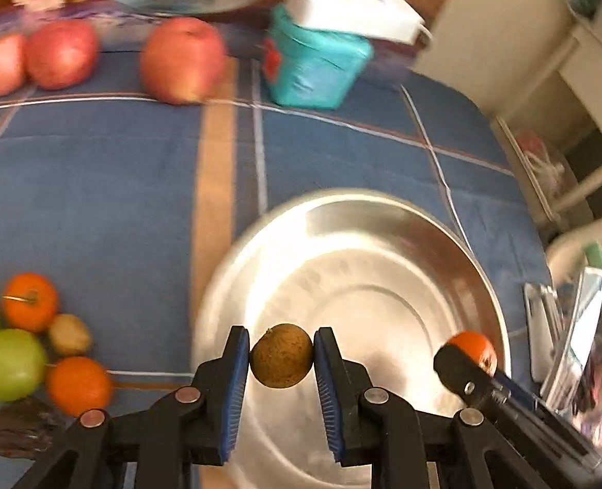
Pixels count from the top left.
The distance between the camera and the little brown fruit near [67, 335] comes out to 0.128 m.
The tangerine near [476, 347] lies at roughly 0.138 m from the camera.
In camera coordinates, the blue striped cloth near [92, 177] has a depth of 0.181 m.
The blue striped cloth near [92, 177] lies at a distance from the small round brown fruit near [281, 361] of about 0.179 m.
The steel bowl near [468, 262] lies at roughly 0.227 m from the camera.
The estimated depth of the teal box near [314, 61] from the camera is 0.229 m.
